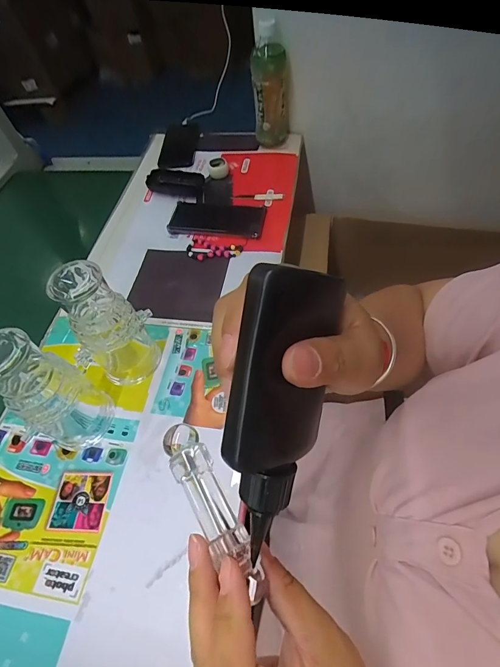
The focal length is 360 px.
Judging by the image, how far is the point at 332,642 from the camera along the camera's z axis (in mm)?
179

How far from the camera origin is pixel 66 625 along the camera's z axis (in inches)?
13.76

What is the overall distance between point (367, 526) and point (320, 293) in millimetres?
233

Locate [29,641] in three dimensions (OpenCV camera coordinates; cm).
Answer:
(-21.0, 29.3, 34.5)

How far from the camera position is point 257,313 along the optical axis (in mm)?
149

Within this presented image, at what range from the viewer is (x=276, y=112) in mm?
685

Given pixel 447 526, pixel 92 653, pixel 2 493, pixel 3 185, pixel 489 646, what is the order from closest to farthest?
pixel 489 646 → pixel 447 526 → pixel 92 653 → pixel 2 493 → pixel 3 185

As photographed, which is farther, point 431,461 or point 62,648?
point 62,648

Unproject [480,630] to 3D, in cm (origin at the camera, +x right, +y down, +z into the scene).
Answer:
(12.4, 15.9, 19.5)

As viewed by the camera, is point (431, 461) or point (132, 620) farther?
point (132, 620)

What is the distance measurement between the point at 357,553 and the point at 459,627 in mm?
107

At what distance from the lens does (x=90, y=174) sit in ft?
2.954

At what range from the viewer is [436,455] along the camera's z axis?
247 mm

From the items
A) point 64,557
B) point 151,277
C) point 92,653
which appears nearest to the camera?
point 92,653

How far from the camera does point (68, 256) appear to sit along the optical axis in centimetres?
88.8

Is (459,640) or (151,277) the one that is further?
(151,277)

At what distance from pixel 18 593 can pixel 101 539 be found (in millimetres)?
89

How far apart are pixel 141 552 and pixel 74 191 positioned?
884 mm

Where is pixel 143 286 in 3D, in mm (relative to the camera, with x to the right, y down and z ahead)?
(-183, -81, 623)

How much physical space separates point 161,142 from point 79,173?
0.249 meters

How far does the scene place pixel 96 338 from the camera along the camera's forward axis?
0.403m

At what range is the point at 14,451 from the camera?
0.449 metres

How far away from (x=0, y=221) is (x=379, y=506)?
35.94 inches
